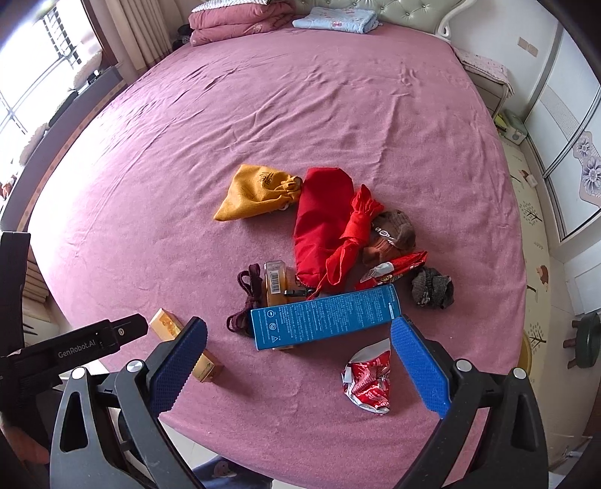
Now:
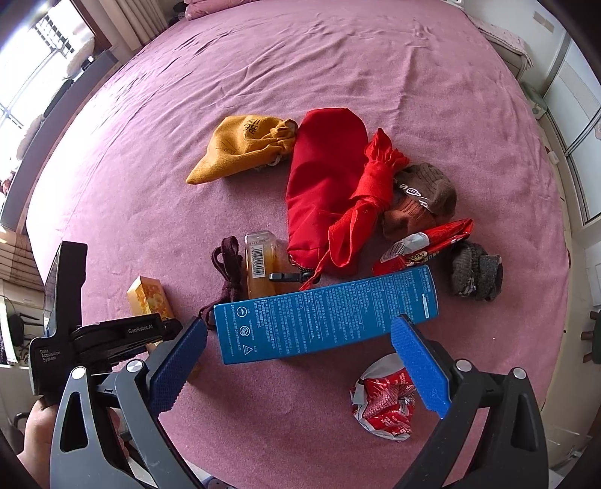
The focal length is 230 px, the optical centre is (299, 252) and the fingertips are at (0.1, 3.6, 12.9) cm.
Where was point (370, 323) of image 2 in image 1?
[353, 321]
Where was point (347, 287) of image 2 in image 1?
[338, 298]
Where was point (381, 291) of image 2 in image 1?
[360, 301]
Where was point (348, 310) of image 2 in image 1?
[339, 313]
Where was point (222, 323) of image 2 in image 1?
[257, 321]
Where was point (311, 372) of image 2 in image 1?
[312, 361]
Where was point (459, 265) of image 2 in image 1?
[416, 283]
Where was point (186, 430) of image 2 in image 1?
[209, 418]
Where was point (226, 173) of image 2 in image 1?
[247, 215]
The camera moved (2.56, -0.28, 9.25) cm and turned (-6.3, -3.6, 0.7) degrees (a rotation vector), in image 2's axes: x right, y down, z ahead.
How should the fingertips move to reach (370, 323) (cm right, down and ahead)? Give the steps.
Same point in image 1: (353, 321)
Lens distortion: small
Without the rotation = (353, 321) rotated by (6.3, 3.6, -0.7) degrees = (368, 294)
Shift in y = 294 - 323 = -29 px
Pixels from centre = 294 - 252 = 42 px
Depth = (focal length * move down - pixels from centre * move ahead) / shift = (230 * (-0.28) - 42 * 9.25) / (-29) = (-64.4 - 388.5) / (-29) = -452.9 / (-29) = 15.6 cm
Right of the camera: about 5.1 cm
Down from the camera: about 5.1 cm
Offset = (right, down, depth) - fingertips = (5.1, 5.1, 15.6) - (0.1, 3.6, 12.9) = (5.0, 1.5, 2.7) cm
If I closed now, would that point be between the fingertips? no
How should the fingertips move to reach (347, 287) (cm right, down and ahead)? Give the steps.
Same point in image 1: (338, 298)
Lens distortion: small
Without the rotation = (338, 298) rotated by (6.3, 3.6, -0.7) degrees = (353, 272)
Shift in y = 272 - 287 = -15 px
Pixels from centre = 272 - 252 = 20 px
Depth = (focal length * move down - pixels from centre * move ahead) / shift = (230 * (-0.28) - 20 * 9.25) / (-15) = (-64.4 - 185) / (-15) = -249.4 / (-15) = 16.6 cm
Right of the camera = (x - centre x) * depth / focal length = (347 - 299) * 16.6 / 230 = 3.5 cm
Down from the camera = (y - centre y) * depth / focal length = (287 - 252) * 16.6 / 230 = 2.5 cm
Offset = (right, down, depth) - fingertips = (3.5, 2.5, 16.6) - (0.1, 3.6, 12.9) = (3.4, -1.1, 3.7) cm
If I closed now, would that point be between the fingertips? no
